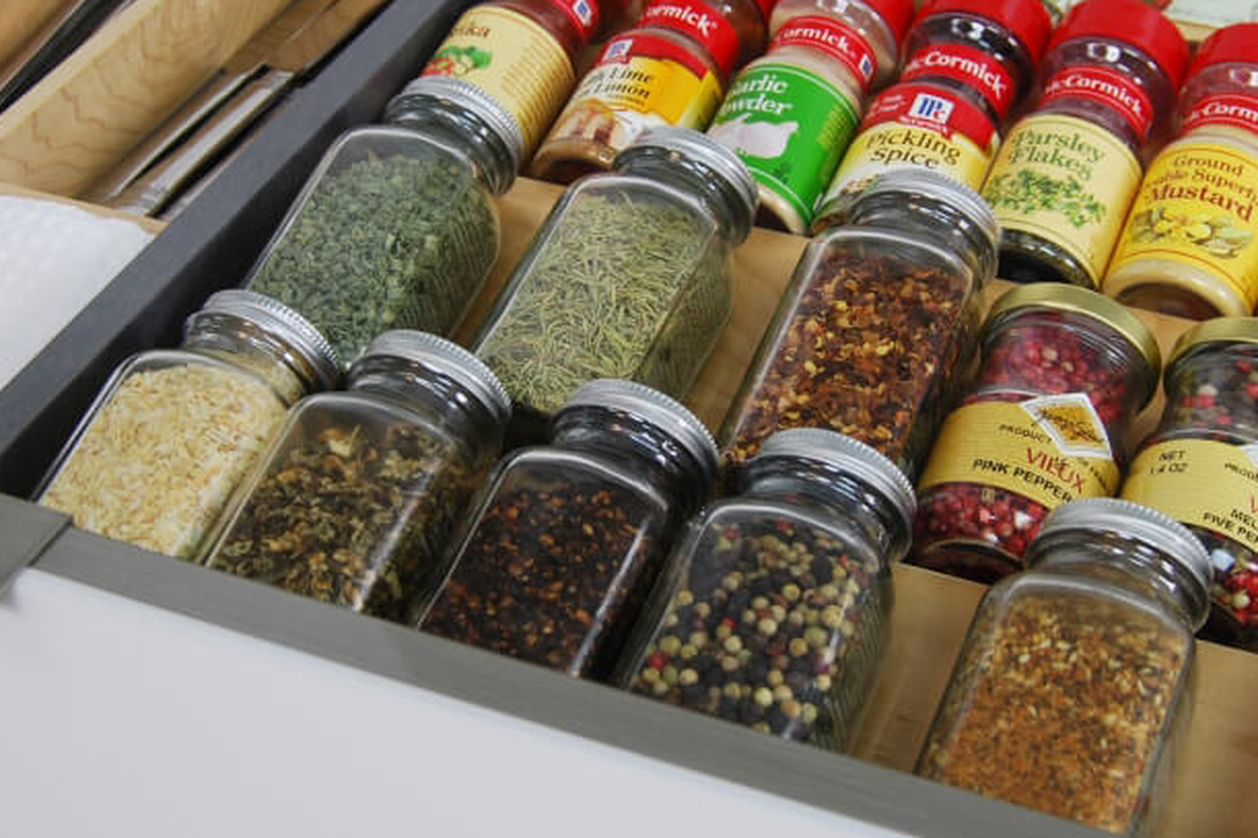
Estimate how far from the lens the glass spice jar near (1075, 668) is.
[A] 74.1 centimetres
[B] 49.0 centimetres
A
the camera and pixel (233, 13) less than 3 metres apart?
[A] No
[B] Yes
B
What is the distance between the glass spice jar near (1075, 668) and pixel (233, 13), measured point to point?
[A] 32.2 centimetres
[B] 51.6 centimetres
B
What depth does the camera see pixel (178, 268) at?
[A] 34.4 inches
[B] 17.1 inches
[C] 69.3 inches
A
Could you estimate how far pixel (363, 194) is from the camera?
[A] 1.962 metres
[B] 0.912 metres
B
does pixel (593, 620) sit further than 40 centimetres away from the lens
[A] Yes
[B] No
A
